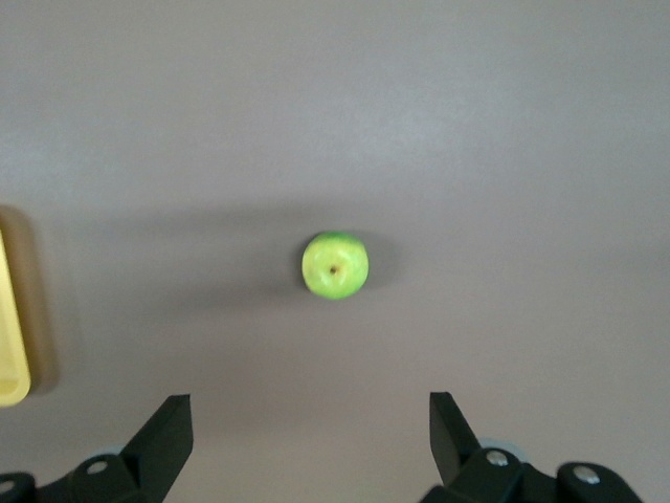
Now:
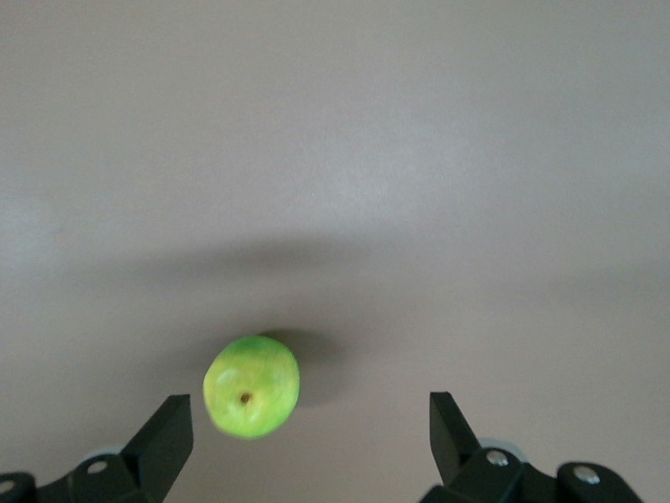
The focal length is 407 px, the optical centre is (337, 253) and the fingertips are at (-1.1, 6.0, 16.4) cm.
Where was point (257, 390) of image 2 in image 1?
[343, 264]
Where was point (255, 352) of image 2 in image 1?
[342, 239]
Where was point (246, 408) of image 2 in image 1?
[334, 276]
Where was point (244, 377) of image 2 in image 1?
[335, 254]
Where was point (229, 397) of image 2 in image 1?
[323, 268]
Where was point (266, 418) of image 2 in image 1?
[349, 283]
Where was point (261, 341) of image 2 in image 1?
[343, 233]
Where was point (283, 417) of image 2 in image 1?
[358, 286]
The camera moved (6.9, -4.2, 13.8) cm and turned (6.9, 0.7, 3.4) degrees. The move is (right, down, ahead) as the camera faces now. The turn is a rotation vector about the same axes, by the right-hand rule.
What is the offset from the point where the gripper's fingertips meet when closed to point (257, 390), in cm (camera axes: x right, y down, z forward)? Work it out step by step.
Same point in image 1: (343, 264)
Lens distortion: small
Without the rotation = (343, 264) rotated by (-6.9, -0.7, -3.4) degrees = (340, 313)
Disparity in x = 340 - 257 = 83 px
Pixels from centre = 340 - 337 = 3 px
Depth = (focal length · move right - pixels from centre · move ahead) / disparity = (407 · 6.9 - 3 · 13.8) / 83 = (2808.3 - 41.4) / 83 = 2766.9 / 83 = 33.3 cm
Right of the camera = (x - centre x) · depth / focal length = (257 - 337) · 33.3 / 407 = -6.5 cm
Down from the camera = (y - centre y) · depth / focal length = (390 - 253) · 33.3 / 407 = 11.2 cm
Offset = (right, down, depth) - fingertips = (-6.5, 11.2, 33.3) - (-1.1, 6.0, 16.4) = (-5.4, 5.2, 16.9) cm
If I closed now, would that point be between the fingertips? no
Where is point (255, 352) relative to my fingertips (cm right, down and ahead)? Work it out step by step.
Same point in image 1: (342, 239)
Lens distortion: small
Without the rotation = (342, 239) rotated by (-6.9, -0.7, -3.4) degrees = (338, 288)
Disparity in x = 338 - 255 = 83 px
Pixels from centre = 338 - 337 = 1 px
Depth = (focal length · move right - pixels from centre · move ahead) / disparity = (407 · 6.9 - 1 · 13.8) / 83 = (2808.3 - 13.8) / 83 = 2794.5 / 83 = 33.7 cm
Right of the camera = (x - centre x) · depth / focal length = (255 - 337) · 33.7 / 407 = -6.8 cm
Down from the camera = (y - centre y) · depth / focal length = (352 - 253) · 33.7 / 407 = 8.2 cm
Offset = (right, down, depth) - fingertips = (-6.8, 8.2, 33.7) - (-1.1, 6.0, 16.4) = (-5.7, 2.2, 17.3) cm
If I closed now, would that point be between the fingertips? no
